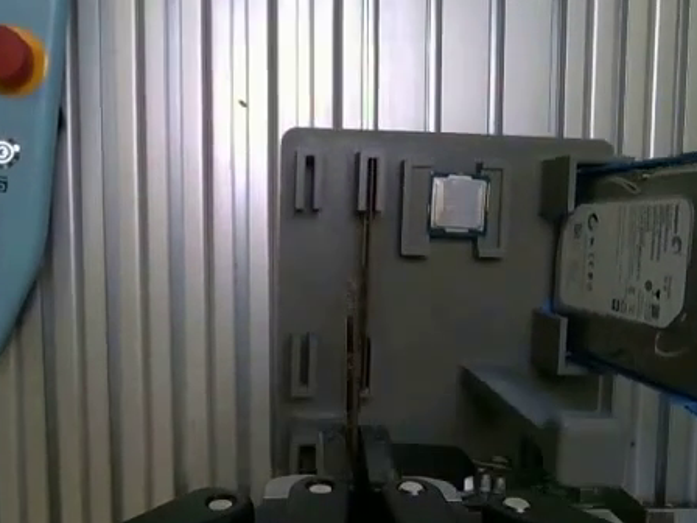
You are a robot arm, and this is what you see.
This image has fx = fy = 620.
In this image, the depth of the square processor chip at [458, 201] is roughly 369 mm.
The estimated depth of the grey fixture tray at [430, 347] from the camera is 383 mm.
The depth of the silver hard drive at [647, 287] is 295 mm.
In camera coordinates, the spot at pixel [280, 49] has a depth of 372 mm.
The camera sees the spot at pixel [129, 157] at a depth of 364 mm.
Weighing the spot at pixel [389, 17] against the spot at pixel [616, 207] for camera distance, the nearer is the spot at pixel [616, 207].
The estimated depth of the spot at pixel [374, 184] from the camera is 355 mm.
